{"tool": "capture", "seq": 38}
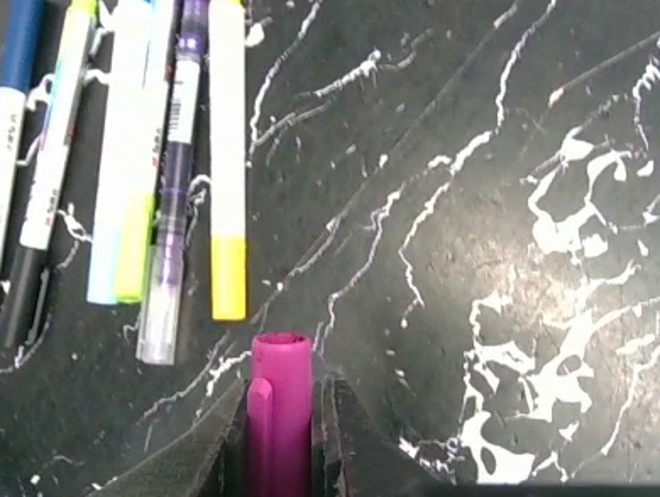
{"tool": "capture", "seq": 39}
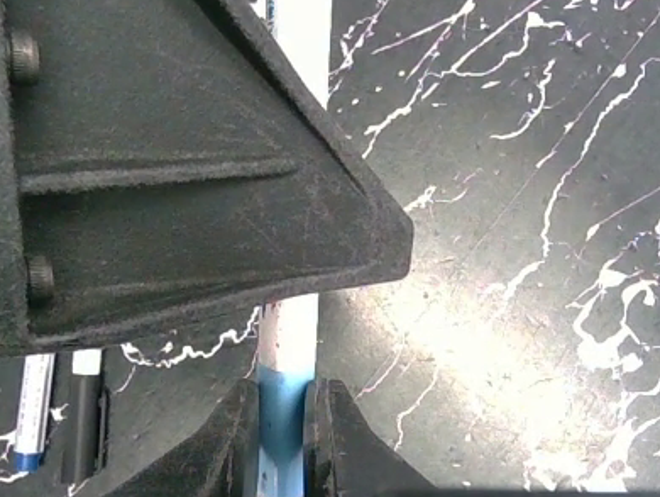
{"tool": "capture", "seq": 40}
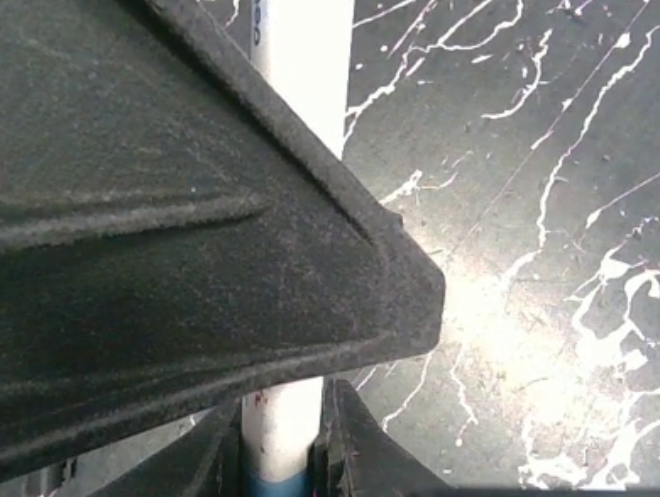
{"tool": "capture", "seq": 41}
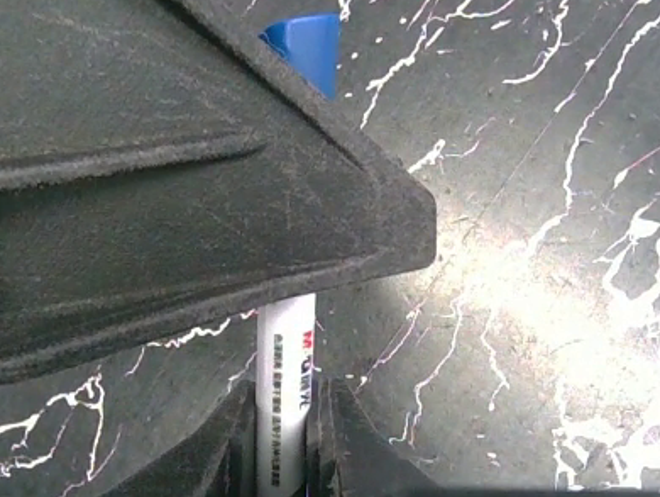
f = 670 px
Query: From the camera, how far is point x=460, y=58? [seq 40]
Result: 25.1 cm
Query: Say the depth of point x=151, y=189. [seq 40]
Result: 7.1 cm
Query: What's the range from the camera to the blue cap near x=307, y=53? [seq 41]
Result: 10.1 cm
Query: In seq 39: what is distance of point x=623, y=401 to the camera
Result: 25.4 cm
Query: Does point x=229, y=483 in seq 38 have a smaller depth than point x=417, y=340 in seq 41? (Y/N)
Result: Y
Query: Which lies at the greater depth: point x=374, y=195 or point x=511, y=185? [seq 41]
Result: point x=511, y=185
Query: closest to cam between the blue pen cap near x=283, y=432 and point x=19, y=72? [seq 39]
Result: point x=19, y=72
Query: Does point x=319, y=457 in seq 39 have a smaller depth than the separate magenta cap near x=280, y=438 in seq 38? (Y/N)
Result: Y
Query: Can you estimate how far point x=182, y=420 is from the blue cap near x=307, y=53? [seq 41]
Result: 18.4 cm
